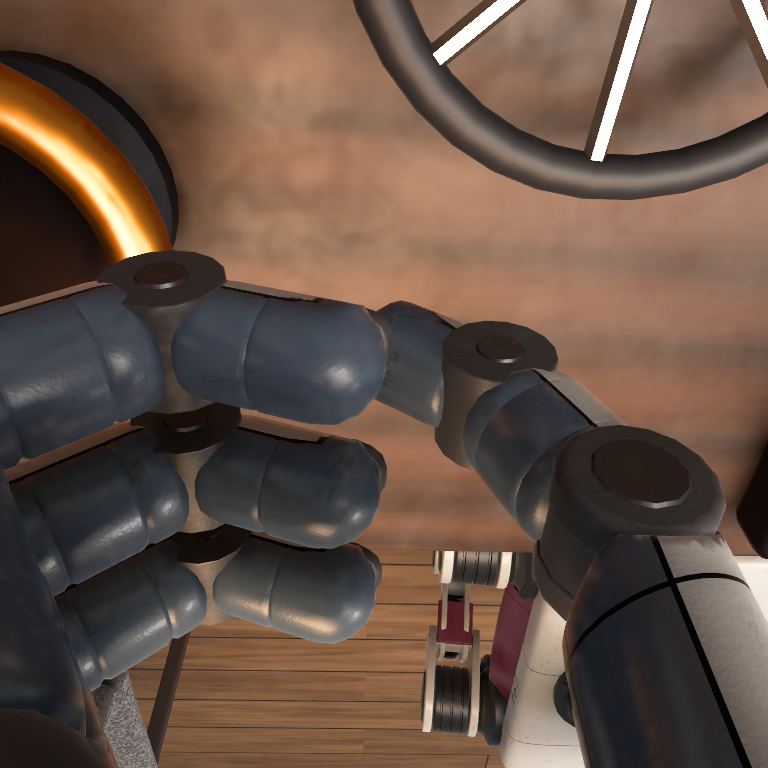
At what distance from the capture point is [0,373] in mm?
74

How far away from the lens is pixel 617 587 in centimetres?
7.8

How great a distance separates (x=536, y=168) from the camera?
232 mm

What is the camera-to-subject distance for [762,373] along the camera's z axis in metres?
0.352

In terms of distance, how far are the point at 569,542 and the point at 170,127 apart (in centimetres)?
25.0

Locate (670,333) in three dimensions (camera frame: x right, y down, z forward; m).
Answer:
(0.139, -0.024, 0.338)

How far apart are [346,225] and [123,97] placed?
0.331ft

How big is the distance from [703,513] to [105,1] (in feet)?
0.880

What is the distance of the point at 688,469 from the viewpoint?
3.63 inches

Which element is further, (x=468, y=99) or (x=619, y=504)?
(x=468, y=99)

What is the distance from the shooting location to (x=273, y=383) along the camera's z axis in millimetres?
82

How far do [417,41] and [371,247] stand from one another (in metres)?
0.109

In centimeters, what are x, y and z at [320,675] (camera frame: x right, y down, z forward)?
(-16.5, 75.5, 180.4)

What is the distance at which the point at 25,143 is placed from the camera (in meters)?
0.204

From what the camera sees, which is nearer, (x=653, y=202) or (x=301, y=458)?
(x=301, y=458)

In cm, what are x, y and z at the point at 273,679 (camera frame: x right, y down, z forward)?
(-28.8, 76.9, 181.3)

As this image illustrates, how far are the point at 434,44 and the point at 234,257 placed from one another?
136 millimetres

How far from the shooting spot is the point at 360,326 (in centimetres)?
8.4

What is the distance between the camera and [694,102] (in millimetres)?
275

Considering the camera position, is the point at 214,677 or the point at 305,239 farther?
the point at 214,677

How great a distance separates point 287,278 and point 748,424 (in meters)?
0.254

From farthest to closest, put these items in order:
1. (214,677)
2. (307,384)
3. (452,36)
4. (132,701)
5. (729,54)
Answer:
1. (214,677)
2. (132,701)
3. (729,54)
4. (452,36)
5. (307,384)

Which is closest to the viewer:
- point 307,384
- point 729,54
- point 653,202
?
point 307,384
